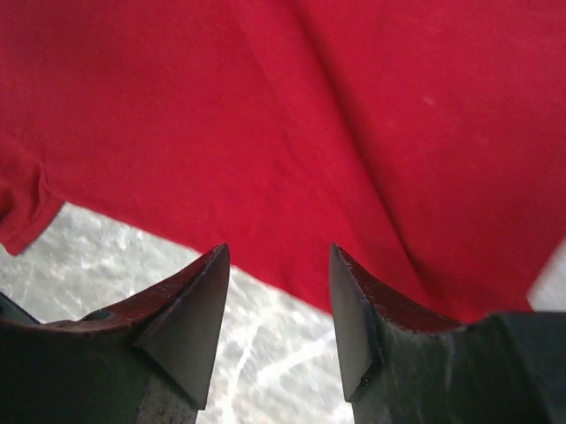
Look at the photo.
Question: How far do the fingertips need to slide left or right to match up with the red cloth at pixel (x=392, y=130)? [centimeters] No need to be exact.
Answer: right 6 centimeters

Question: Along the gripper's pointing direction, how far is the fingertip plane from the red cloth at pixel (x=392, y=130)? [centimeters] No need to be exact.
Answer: 8 centimeters

